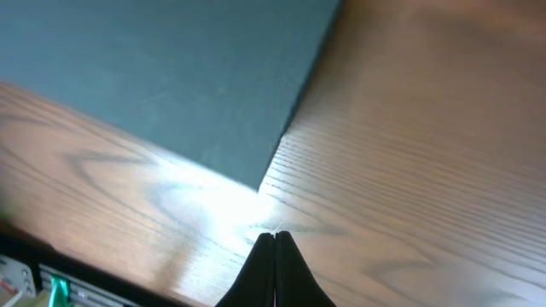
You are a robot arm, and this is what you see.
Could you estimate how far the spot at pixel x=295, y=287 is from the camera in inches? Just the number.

2.4

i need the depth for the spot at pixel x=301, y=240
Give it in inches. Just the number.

10.7

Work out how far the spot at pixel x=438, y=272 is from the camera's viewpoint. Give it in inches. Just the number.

9.9

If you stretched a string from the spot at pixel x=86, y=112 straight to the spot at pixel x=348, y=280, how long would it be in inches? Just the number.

10.6

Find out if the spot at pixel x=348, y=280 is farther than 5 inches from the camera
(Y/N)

Y.

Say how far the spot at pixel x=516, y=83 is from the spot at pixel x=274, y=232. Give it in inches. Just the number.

8.8

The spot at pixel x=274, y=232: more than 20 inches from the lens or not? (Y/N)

N.

